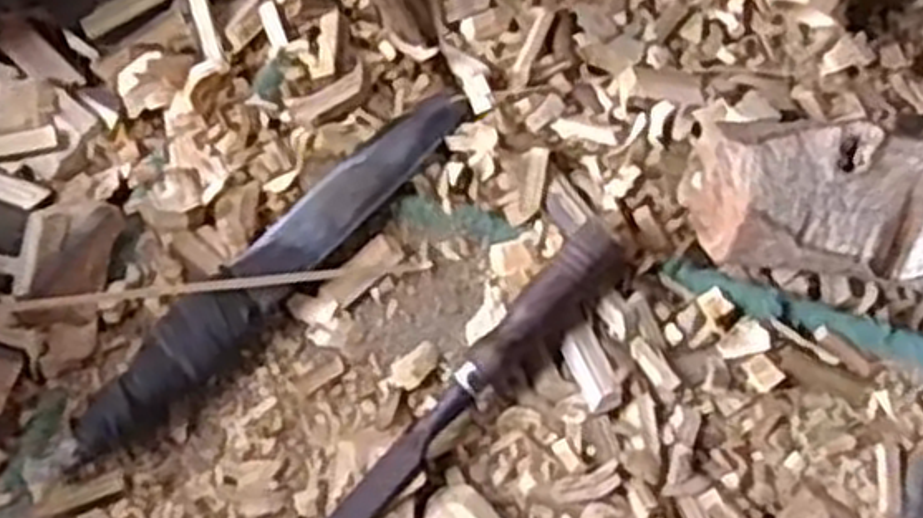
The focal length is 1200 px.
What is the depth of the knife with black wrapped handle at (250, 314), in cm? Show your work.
Opposite edges: (447, 94), (72, 469)
Physical span ≈ 27.4 cm
Span in the image = √((447 − 72)² + (469 − 94)²) = 530 px
Depth = focal length × physical span / span in the image = 1200 × 27.4 / 530 = 62.0 cm
